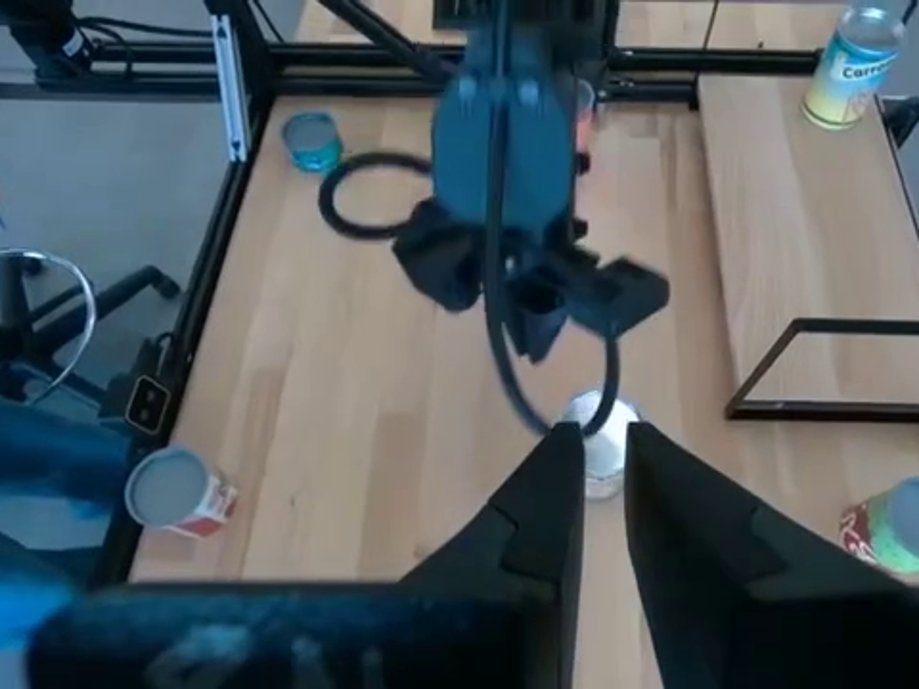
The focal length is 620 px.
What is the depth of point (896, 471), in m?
0.55
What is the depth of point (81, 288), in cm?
141.4
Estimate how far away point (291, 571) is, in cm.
51.6
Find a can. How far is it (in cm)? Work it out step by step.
Pixel: (870, 35)
Edge pixels: (823, 53), (880, 81)
Size in the image = √((880 - 823)² + (81 - 53)²) = 64 px
True size ≈ 6.3 cm
Depth = focal length × true size / size in the image = 620 × 6.3 / 64 = 61.0 cm
